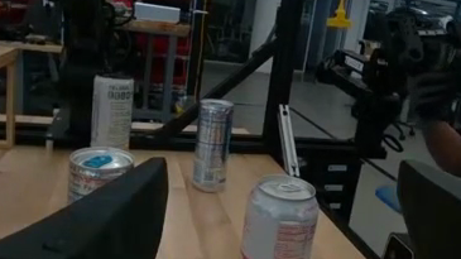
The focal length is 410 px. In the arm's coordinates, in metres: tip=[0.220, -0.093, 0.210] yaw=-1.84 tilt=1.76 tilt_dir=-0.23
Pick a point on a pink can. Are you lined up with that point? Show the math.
Pink can: pixel (279, 249)
Spot straight below the gripper: below the image
Offset right in the image ≈ 0.033 m
Offset up in the image ≈ 0.225 m
Image right, in the arm's axes = (cos(yaw), sin(yaw)) = (cos(-1.84), sin(-1.84)) = (-0.266, -0.964)
Image up, in the arm's axes = (-sin(yaw), cos(yaw)) = (0.964, -0.266)
Move = offset right × image right + offset up × image up = 0.033 × (-0.266, -0.964) + 0.225 × (0.964, -0.266) = (0.208, -0.092) m
Goal = tip + move = (0.220, -0.093) + (0.208, -0.092) = (0.428, -0.185) m
Distance to move = √(0.208² + (-0.092)²) = 0.227 m
Lined up (within 0.02 m)? 0.227 ≥ 0.02, so no
